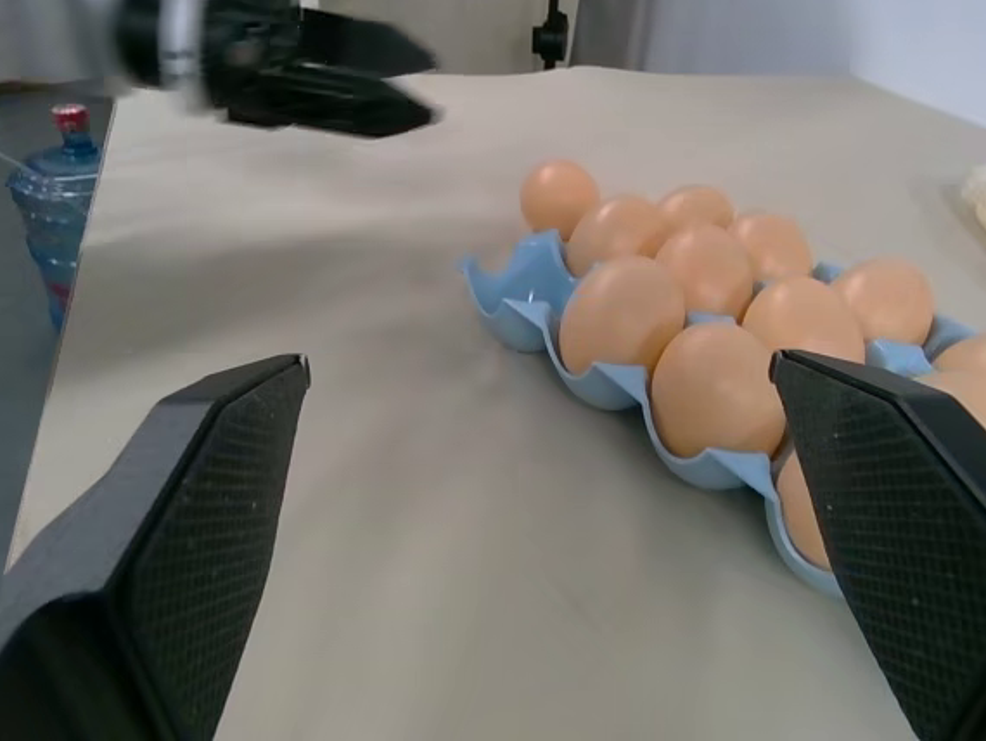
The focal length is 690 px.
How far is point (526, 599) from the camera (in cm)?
18.9
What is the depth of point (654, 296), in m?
0.25
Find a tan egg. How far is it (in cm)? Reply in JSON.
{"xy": [713, 395], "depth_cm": 21.5}
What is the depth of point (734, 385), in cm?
21.5
